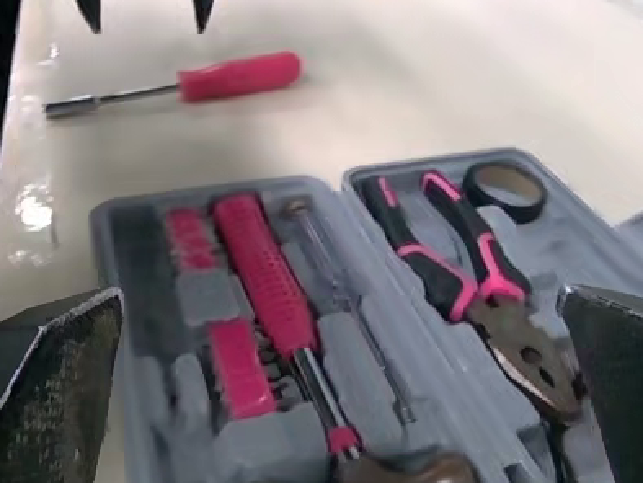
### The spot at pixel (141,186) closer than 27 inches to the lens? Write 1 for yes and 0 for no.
1

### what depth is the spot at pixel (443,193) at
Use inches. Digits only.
13.0

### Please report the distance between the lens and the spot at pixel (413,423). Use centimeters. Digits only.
23.4

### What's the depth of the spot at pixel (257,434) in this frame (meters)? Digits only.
0.220

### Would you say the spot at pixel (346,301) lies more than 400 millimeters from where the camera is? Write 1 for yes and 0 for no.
0

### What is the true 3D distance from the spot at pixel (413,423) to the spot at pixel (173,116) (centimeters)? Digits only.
27.4

